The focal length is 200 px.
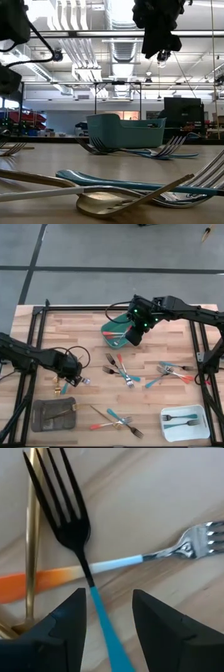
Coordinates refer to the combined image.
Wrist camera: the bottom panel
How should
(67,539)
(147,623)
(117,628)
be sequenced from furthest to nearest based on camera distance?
(117,628), (67,539), (147,623)

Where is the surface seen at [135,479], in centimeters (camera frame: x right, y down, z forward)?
(1.3, -4.6, 11.8)

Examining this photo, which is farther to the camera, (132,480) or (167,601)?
(167,601)

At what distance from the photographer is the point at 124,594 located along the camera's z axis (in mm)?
135

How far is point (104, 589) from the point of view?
0.431 feet

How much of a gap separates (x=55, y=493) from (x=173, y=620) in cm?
8.7

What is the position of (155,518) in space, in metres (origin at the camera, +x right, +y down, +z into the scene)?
(0.025, -0.025, 0.126)

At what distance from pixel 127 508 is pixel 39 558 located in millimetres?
60

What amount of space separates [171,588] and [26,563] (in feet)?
0.311

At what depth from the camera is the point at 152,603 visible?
0.292 ft

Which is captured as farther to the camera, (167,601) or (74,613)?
(167,601)

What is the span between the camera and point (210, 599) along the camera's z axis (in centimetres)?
14.8

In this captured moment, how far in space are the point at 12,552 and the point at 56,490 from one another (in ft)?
0.145

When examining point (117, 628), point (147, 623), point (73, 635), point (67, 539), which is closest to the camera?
point (73, 635)

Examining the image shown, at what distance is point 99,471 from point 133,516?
0.105 ft

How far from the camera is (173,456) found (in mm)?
119

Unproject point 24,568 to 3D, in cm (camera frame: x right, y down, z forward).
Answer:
(-5.3, 0.5, 11.8)

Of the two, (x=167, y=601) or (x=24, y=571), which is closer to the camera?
(x=24, y=571)

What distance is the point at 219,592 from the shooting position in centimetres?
14.8

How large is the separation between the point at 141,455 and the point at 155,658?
102 millimetres

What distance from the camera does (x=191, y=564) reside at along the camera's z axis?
0.453 ft

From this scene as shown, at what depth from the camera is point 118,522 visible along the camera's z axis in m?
0.122

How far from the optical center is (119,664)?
0.149m
